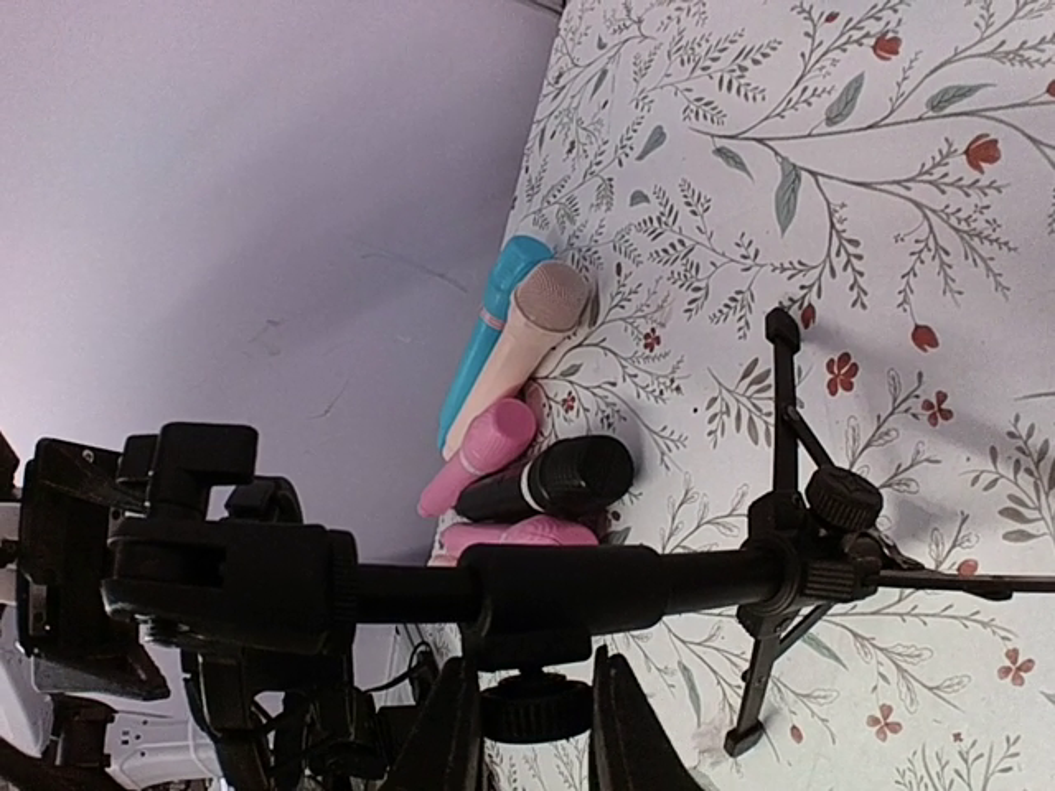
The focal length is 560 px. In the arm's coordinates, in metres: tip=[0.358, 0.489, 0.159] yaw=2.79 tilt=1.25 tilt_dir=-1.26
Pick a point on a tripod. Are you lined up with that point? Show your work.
Tripod: pixel (261, 594)
Going straight down, the gripper lands at: (537, 679)
Error right in the picture ≈ 0.008 m, ignoring height (the point only appears left of the landing spot because of the viewpoint)
Error up in the picture ≈ 0.014 m
Picture right, in the arm's axes = (cos(yaw), sin(yaw)) = (cos(2.79), sin(2.79)) = (-0.939, 0.344)
Picture up, in the arm's axes = (-sin(yaw), cos(yaw)) = (-0.344, -0.939)
Move = error right · picture right + error up · picture up = 0.008 · (-0.939, 0.344) + 0.014 · (-0.344, -0.939) = (-0.012, -0.010) m
New position = tip + move = (0.358, 0.489) + (-0.012, -0.010) = (0.346, 0.479) m
Length of the move = √((-0.012)² + (-0.010)²) = 0.016 m
Lined up (within 0.02 m)? 0.016 < 0.02, so yes
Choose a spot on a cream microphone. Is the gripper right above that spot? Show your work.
Cream microphone: pixel (548, 304)
Going straight down, the gripper lands at: (537, 679)
Error right in the picture ≈ -0.171 m
Error up in the picture ≈ 0.204 m
Picture right, in the arm's axes = (cos(yaw), sin(yaw)) = (cos(2.79), sin(2.79)) = (-0.939, 0.344)
Picture up, in the arm's axes = (-sin(yaw), cos(yaw)) = (-0.344, -0.939)
Move = error right · picture right + error up · picture up = -0.171 · (-0.939, 0.344) + 0.204 · (-0.344, -0.939) = (0.090, -0.250) m
New position = tip + move = (0.358, 0.489) + (0.090, -0.250) = (0.448, 0.239) m
Length of the move = √(0.090² + (-0.250)²) = 0.266 m
Lined up (within 0.02 m)? 0.266 ≥ 0.02, so no
